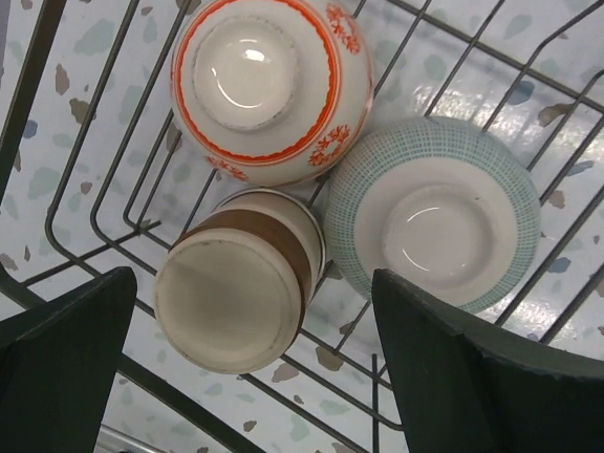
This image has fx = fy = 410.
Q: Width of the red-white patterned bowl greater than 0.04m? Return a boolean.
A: true
